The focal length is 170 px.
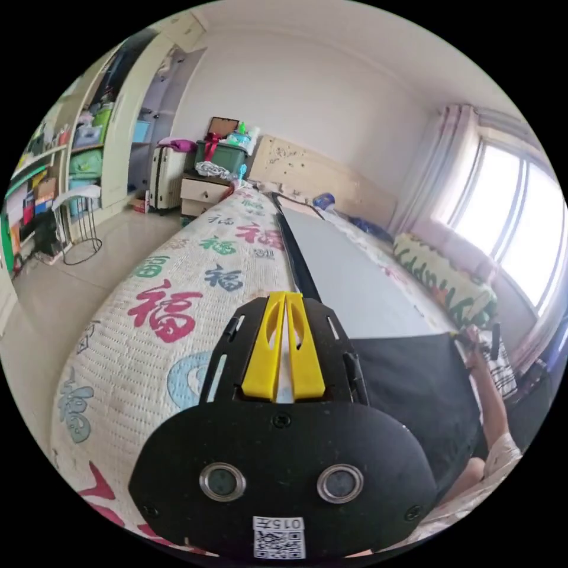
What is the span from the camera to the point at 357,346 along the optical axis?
0.540 metres

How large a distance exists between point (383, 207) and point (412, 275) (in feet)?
8.783

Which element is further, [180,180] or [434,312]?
[180,180]

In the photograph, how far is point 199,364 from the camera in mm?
354

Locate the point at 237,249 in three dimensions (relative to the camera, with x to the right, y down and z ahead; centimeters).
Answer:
(-26.5, -21.4, 84.4)

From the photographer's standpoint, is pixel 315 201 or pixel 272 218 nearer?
pixel 272 218

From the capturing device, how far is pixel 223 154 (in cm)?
225.1

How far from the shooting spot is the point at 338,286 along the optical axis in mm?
833

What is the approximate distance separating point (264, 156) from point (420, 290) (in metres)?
3.667

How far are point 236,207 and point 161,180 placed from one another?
2.332 meters

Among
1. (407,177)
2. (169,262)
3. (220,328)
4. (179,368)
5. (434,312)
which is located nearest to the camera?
(179,368)

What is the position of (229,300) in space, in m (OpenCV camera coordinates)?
(-0.200, 0.034, 0.552)

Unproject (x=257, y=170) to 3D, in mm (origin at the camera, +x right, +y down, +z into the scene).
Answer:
(-642, -2527, 2941)

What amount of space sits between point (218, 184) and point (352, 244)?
7.521 ft

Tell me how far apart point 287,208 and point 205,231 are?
148.9 cm

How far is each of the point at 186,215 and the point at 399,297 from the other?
3.347 metres

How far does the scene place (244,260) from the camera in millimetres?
777

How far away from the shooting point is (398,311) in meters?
0.866

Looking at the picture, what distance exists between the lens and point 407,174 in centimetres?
311.4

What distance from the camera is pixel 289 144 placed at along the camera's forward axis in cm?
273.0

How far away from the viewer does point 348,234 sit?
2205 millimetres

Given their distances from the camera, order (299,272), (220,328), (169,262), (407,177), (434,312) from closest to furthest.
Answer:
(220,328)
(169,262)
(299,272)
(434,312)
(407,177)

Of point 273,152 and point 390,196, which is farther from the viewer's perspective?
point 390,196
